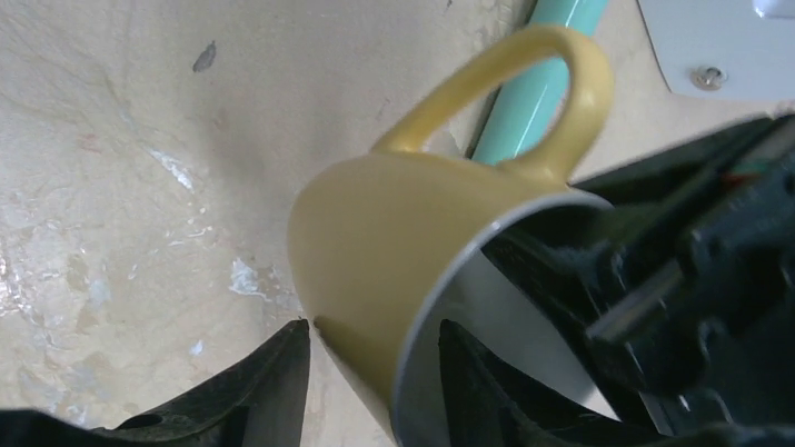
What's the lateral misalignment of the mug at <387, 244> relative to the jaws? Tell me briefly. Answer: 0.004 m right to line up with the mug at <387, 244>.
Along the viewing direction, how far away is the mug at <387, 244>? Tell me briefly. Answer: Estimated at 0.117 m.
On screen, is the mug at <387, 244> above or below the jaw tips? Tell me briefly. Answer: The mug at <387, 244> appears above the jaw tips in the shot.
